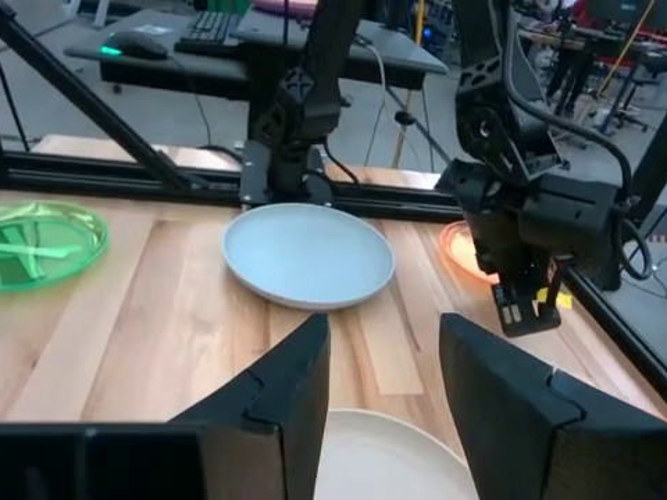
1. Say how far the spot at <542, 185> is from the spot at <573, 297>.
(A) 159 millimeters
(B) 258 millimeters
(B)
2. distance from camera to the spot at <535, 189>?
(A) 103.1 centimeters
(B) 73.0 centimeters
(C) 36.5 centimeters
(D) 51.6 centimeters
(C)
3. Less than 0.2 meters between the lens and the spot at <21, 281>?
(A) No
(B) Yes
(A)
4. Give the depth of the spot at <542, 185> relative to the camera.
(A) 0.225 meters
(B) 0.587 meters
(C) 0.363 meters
(C)
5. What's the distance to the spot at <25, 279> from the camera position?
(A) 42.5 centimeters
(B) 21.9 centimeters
(A)
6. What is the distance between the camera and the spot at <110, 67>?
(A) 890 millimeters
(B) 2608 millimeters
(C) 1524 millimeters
(A)
